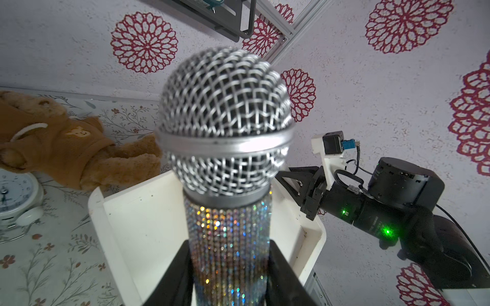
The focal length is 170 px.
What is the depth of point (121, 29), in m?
0.397
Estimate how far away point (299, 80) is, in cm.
70.5
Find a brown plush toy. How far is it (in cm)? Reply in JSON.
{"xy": [50, 142], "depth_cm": 30.0}
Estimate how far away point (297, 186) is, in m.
0.366
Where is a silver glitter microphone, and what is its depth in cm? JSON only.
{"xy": [225, 131], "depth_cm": 5.2}
